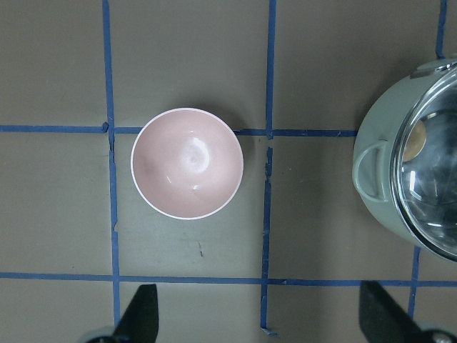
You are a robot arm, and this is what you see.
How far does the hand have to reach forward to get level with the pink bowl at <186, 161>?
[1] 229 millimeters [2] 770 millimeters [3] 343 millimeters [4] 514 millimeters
3
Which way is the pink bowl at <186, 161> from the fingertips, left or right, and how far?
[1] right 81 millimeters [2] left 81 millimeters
2
